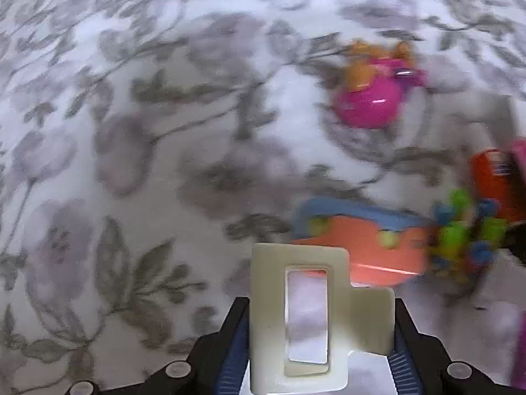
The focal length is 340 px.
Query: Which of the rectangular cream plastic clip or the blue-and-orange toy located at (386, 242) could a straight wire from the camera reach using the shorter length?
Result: the rectangular cream plastic clip
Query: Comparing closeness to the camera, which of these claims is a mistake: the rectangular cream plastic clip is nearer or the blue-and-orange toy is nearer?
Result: the blue-and-orange toy is nearer
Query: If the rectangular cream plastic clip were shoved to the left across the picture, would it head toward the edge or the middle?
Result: the middle
